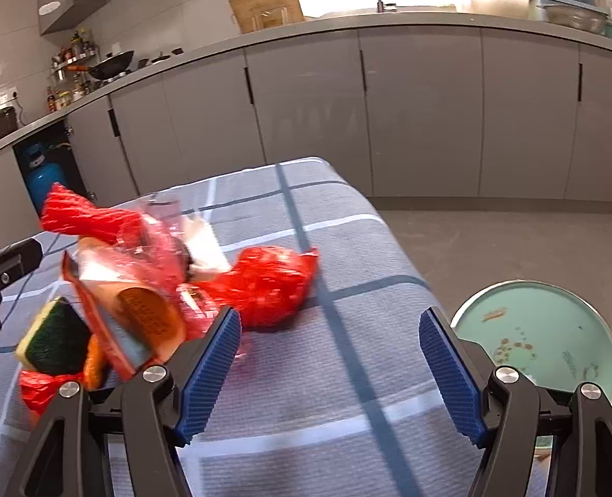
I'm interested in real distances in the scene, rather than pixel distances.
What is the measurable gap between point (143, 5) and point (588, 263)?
8.837 ft

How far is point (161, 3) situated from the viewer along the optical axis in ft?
4.55

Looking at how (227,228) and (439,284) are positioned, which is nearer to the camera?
(227,228)

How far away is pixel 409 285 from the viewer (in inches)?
9.21

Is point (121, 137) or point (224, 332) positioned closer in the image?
point (224, 332)

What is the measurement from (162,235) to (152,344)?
7.5 cm

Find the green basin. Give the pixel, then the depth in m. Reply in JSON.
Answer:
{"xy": [539, 336], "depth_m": 0.343}

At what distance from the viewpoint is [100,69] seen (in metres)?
1.32

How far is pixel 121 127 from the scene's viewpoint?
4.393 feet

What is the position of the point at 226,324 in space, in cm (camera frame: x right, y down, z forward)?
(-2.8, 2.7, 10.8)

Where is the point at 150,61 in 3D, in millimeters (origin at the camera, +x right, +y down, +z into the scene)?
(-843, -965, 1320)

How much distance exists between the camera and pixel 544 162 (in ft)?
3.05

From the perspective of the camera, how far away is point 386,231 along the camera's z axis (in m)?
0.31

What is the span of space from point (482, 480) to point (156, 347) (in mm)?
205

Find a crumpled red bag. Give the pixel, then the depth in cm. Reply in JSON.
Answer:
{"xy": [270, 285], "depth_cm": 21.0}

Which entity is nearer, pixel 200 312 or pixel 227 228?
pixel 200 312

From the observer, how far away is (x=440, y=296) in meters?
0.86

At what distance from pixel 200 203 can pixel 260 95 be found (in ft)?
2.79

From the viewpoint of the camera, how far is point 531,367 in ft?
1.20
